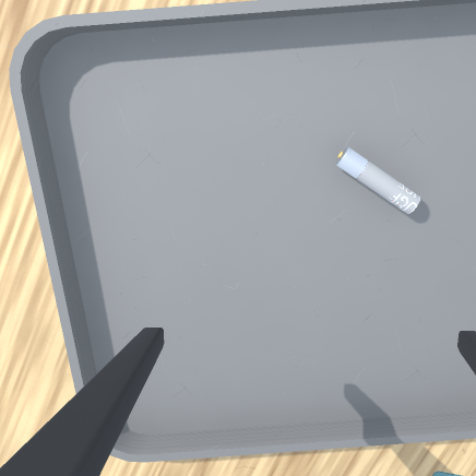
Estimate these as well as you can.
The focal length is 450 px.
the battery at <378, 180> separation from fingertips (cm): 9.4
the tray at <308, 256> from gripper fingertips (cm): 8.8
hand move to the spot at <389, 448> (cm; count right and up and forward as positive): 5.2, -12.2, 9.3
